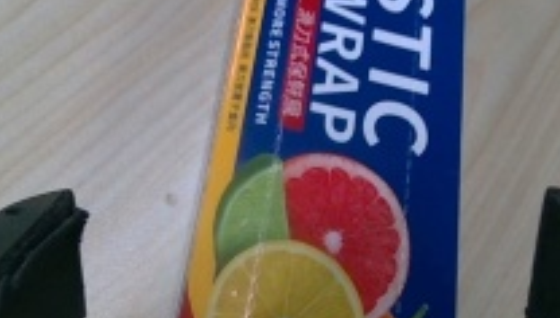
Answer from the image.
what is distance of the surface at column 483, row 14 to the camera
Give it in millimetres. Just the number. 213
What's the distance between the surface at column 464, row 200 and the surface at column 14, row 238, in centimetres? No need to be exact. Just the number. 14
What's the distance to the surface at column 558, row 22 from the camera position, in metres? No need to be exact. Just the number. 0.22
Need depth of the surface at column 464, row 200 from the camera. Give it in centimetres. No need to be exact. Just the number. 18
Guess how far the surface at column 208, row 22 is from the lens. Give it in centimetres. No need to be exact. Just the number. 19
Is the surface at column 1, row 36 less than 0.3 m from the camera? yep
